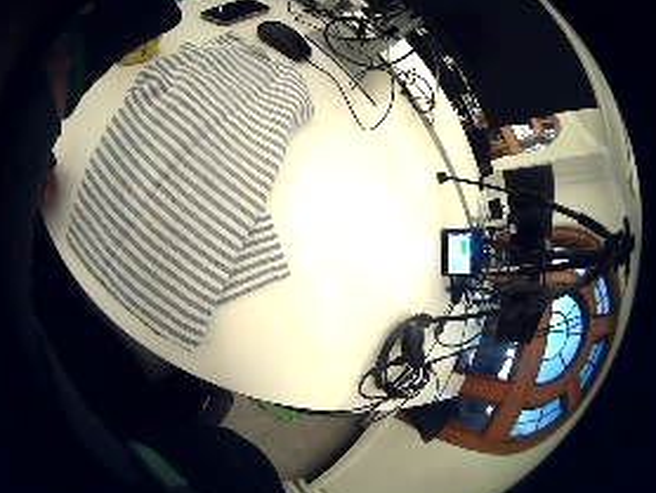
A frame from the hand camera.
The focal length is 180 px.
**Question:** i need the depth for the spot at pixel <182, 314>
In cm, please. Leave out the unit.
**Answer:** 12.4

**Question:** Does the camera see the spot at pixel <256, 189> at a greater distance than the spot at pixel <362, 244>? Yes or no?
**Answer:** no

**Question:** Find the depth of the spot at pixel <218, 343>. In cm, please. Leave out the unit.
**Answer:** 15.5

